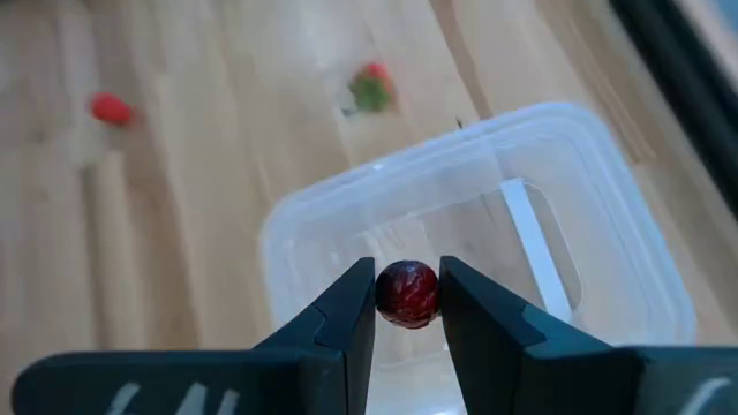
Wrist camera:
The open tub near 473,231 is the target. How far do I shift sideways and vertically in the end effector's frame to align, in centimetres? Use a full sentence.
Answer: In the gripper's own frame, pointing the fingers straight at the open tub near 473,231 calls for a shift of 4.7cm to the right and 3.0cm down.
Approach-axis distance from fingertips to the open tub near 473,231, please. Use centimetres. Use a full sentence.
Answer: The forward distance from the fingertips along the gripper's pointing direction to the open tub near 473,231 is 10.1cm.
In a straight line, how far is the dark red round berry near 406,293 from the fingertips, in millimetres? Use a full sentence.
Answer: The distance from the fingertips to the dark red round berry near 406,293 is 14mm.
